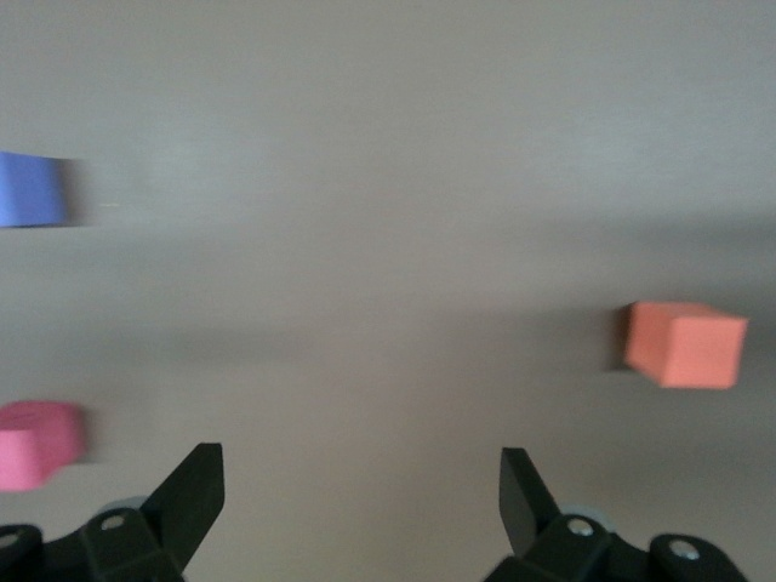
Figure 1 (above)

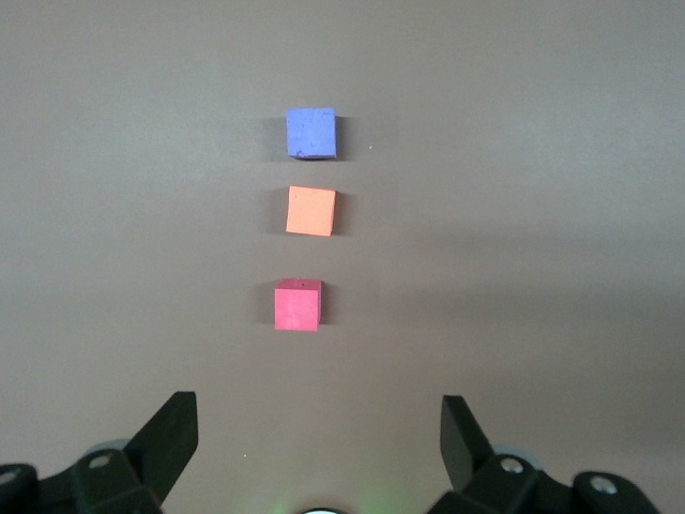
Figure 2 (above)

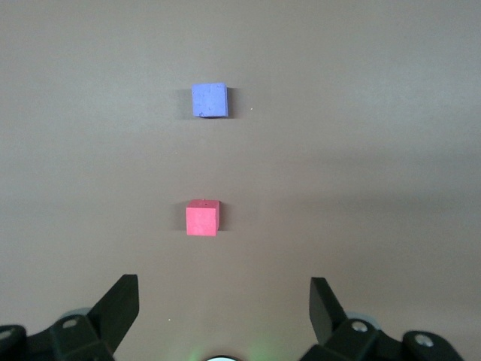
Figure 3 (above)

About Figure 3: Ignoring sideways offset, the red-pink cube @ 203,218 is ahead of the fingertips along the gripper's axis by 41.9 centimeters.
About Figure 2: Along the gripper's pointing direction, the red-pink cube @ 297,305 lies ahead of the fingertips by 40.8 centimeters.
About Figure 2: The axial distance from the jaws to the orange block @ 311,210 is 39.4 centimeters.
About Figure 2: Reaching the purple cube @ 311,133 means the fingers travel 3.4 centimeters to the left, 19.4 centimeters up and 38.8 centimeters forward.
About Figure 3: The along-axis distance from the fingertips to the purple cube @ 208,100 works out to 39.7 centimeters.
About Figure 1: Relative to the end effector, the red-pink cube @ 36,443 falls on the left.
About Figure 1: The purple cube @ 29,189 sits 39.2 centimeters from the camera.
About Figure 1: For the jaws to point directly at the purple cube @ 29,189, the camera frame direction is up.
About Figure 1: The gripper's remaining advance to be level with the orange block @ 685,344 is 22.4 centimeters.
